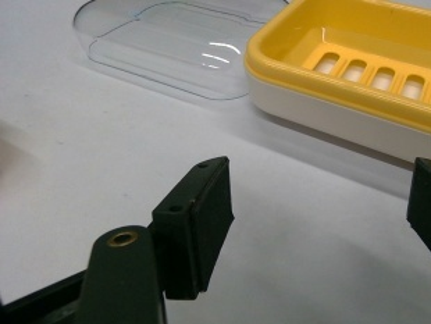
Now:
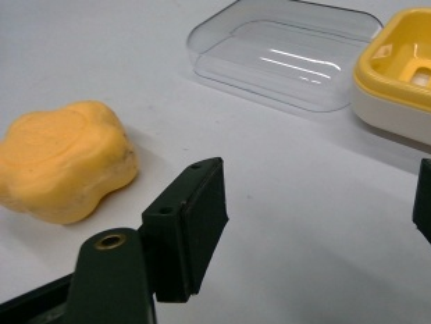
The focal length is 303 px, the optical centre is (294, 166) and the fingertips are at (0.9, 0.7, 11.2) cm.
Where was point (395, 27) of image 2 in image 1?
[295, 9]
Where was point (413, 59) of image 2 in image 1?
[321, 43]
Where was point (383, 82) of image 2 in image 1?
[282, 69]
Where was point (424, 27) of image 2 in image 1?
[330, 9]
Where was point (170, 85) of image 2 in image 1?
[55, 71]
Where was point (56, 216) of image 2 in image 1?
out of view
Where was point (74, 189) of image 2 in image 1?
out of view
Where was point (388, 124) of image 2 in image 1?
[288, 113]
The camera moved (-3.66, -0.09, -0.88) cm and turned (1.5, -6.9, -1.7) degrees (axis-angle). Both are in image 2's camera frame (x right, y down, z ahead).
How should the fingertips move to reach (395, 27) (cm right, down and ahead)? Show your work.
Match in image 1: (295, 9)
Lens distortion: small
With the camera's turn undone = (295, 9) rotated by (-1.5, 6.9, 1.7) degrees = (336, 18)
Parallax in x = 336 - 395 = -59 px
Pixels from centre = 336 - 294 = 42 px
Depth = (focal length * move right - pixels from centre * move ahead) / parallax = (303 * (-3.66) - 42 * (-0.88)) / (-59) = (-1108.98 - (-36.96)) / (-59) = -1072.02 / (-59) = 18.2 cm
Right of the camera = (x - centre x) * depth / focal length = (395 - 294) * 18.2 / 303 = 6.1 cm
Down from the camera = (y - centre y) * depth / focal length = (27 - 166) * 18.2 / 303 = -8.3 cm
Offset = (right, down, depth) - fingertips = (6.1, -8.3, 18.2) - (0.9, 0.7, 11.2) = (5.2, -9.0, 7.0) cm
Between the fingers? no
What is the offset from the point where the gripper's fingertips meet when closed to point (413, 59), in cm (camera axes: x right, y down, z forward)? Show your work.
Match in image 1: (321, 43)
Lens distortion: small
With the camera's turn undone = (321, 43) rotated by (-1.5, 6.9, 1.7) degrees = (361, 51)
Parallax in x = 361 - 413 = -52 px
Pixels from centre = 361 - 294 = 67 px
Depth = (focal length * move right - pixels from centre * move ahead) / parallax = (303 * (-3.66) - 67 * (-0.88)) / (-52) = (-1108.98 - (-58.96)) / (-52) = -1050.02 / (-52) = 20.2 cm
Right of the camera = (x - centre x) * depth / focal length = (413 - 294) * 20.2 / 303 = 7.9 cm
Down from the camera = (y - centre y) * depth / focal length = (59 - 166) * 20.2 / 303 = -7.1 cm
Offset = (right, down, depth) - fingertips = (7.9, -7.1, 20.2) - (0.9, 0.7, 11.2) = (7.0, -7.8, 9.0) cm
Between the fingers? no
